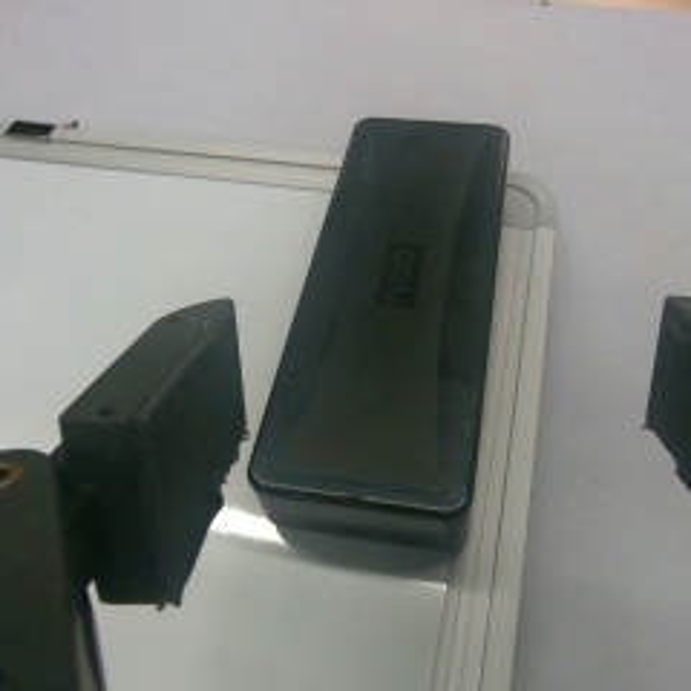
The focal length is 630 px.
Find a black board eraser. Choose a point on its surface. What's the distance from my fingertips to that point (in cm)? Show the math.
Where the fingertips would meet: pixel (451, 381), depth ≈ 11.2 cm
Black board eraser: pixel (367, 444), depth ≈ 13.8 cm
Ahead = object depth − fingertip depth = 13.8 − 11.2 = 2.6 cm
Right of the fingertips ≈ -1.6 cm
Down from the fingertips ≈ 1.5 cm
Total distance = √(ahead² + right² + down²) = √(2.6² + (-1.6)² + 1.5²) = 3.4 cm
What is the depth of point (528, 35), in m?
0.291
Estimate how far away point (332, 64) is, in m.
0.283
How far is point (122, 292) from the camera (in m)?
0.204
